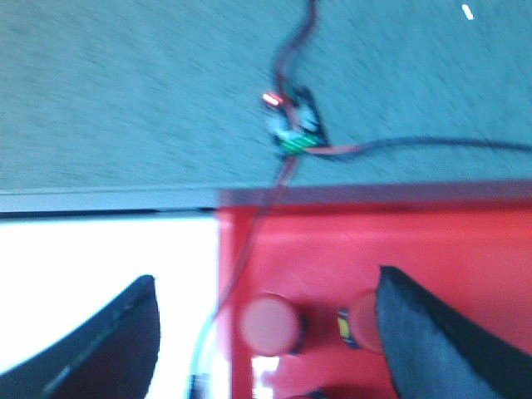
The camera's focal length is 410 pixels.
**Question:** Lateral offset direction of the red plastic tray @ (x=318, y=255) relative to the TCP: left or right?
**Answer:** Right

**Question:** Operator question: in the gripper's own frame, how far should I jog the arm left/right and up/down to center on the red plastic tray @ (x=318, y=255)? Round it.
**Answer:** 4 centimetres right; 10 centimetres down

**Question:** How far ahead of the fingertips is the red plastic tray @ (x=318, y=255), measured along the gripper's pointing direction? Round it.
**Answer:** 20 centimetres

